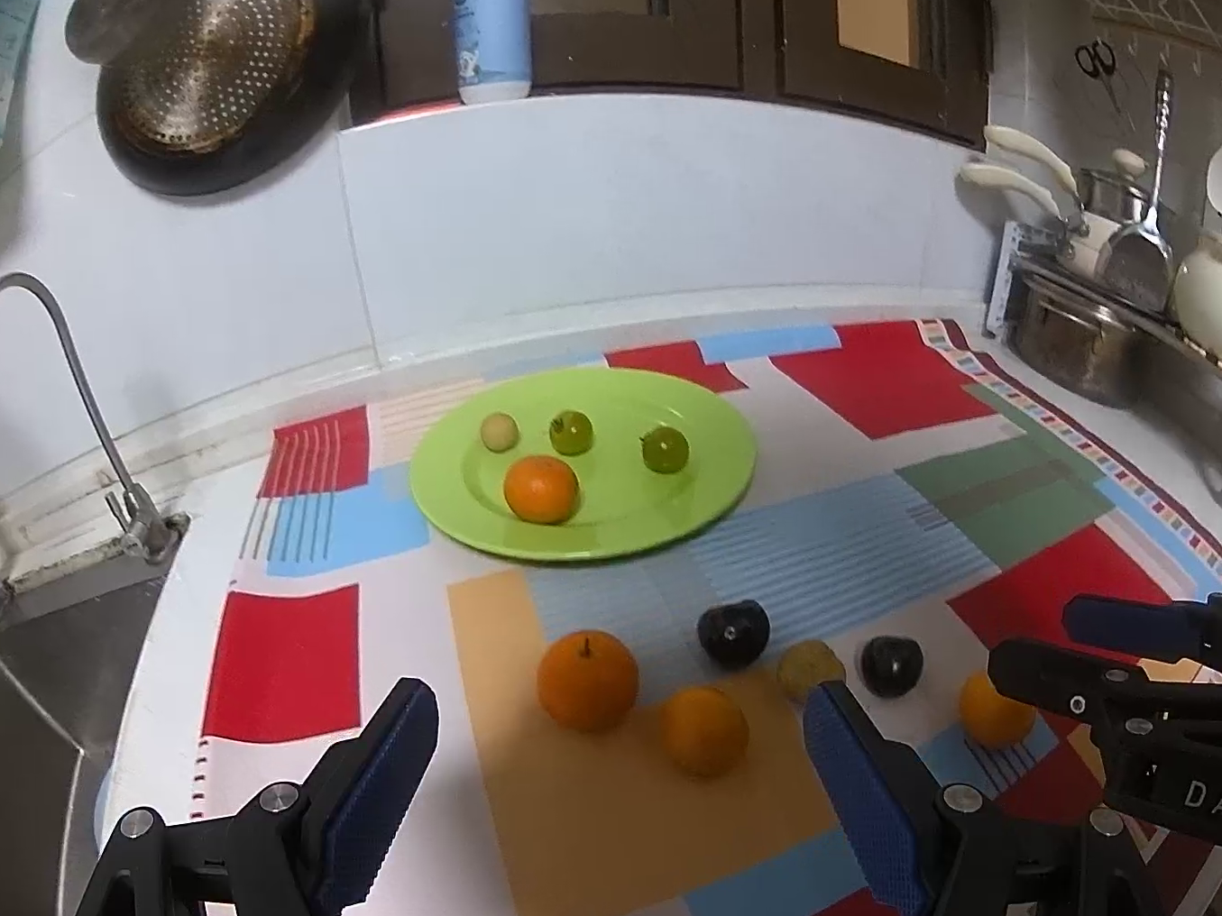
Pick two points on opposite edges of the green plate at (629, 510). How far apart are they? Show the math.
True size ~ 21.4 cm
Opposite edges: (409, 474), (755, 453)
Apparent size = sqrt((755 - 409)**2 + (474 - 453)**2) = 347 px
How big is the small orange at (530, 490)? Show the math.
True size ~ 3.9 cm
Opposite edges: (503, 490), (577, 490)
Apparent size = 577 - 503 = 74 px
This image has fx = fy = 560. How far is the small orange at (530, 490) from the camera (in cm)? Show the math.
Distance from the camera = focal length * true size / apparent size = 560 * 3.9 / 74 = 29.5 cm
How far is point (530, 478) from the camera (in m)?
0.288
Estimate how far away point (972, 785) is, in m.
0.178
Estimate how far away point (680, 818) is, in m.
0.183
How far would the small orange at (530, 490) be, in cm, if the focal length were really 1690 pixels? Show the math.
Distance from the camera = focal length * true size / apparent size = 1690 * 3.9 / 74 = 89.1 cm
